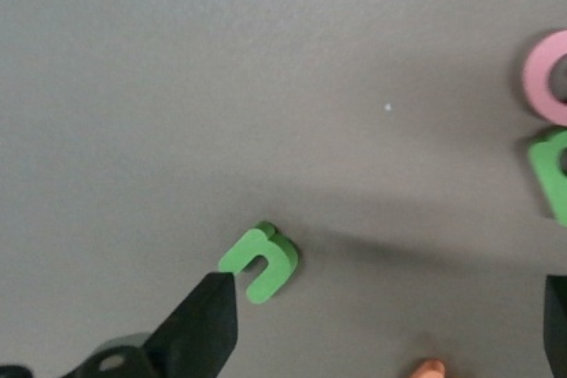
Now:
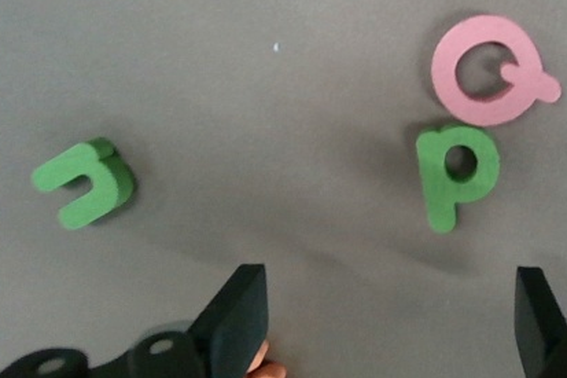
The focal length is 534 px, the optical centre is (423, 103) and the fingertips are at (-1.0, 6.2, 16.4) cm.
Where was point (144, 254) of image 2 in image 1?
[321, 311]
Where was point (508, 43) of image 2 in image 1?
out of view
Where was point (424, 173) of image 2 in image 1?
[543, 179]
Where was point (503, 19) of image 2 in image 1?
out of view
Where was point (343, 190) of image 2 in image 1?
[474, 212]
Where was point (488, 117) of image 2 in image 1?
out of view
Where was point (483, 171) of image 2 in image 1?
out of view
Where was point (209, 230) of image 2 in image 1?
[368, 277]
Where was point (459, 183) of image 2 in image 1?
out of view
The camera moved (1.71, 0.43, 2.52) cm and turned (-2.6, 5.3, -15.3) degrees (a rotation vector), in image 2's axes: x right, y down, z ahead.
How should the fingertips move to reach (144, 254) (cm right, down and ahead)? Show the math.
In image 1: (321, 311)
Lens distortion: small
Without the rotation = (321, 311) rotated by (2.6, -5.3, 15.3) degrees = (222, 248)
Shift in x = 222 - 144 = 78 px
Pixels from centre = 222 - 423 = -201 px
Depth = (focal length × move right - pixels from centre × move ahead) / shift = (534 × 1.71 - (-201) × 2.52) / 78 = (913.14 - (-506.52)) / 78 = 1419.66 / 78 = 18.2 cm
Right of the camera = (x - centre x) × depth / focal length = (144 - 423) × 18.2 / 534 = -9.5 cm
Down from the camera = (y - centre y) × depth / focal length = (254 - 103) × 18.2 / 534 = 5.1 cm
Offset = (right, down, depth) - fingertips = (-9.5, 5.1, 18.2) - (-1.0, 6.2, 16.4) = (-8.5, -1.1, 1.8) cm
Between the fingers? no
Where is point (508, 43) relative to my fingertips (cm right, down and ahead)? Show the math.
In image 1: out of view, so can't triangulate
Depth ≈ 15.8 cm
Right of the camera = (x - centre x) × depth / focal length = (508 - 423) × 15.8 / 534 = 2.5 cm
Down from the camera = (y - centre y) × depth / focal length = (43 - 103) × 15.8 / 534 = -1.8 cm
Offset = (right, down, depth) - fingertips = (2.5, -1.8, 15.8) - (-1.0, 6.2, 16.4) = (3.5, -8.0, -0.6) cm
Between the fingers? no
